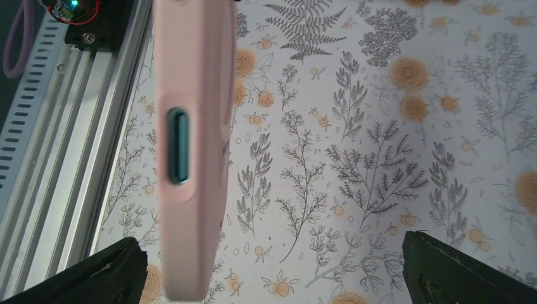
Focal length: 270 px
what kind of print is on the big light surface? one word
Floral
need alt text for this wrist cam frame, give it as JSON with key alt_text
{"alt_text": "A pale pink object with a slot in it, seen close up above a surface printed with plants and flowers, with metal rails at the left and dark gripper tips at the bottom edge."}
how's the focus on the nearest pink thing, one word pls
Blurry
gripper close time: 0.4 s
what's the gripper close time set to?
The gripper close time is 0.4 s.
What lateral offset do the fingertips have to make up to be aligned with the point seen at (x=178, y=144)?
Should be 2.3 cm to the left.
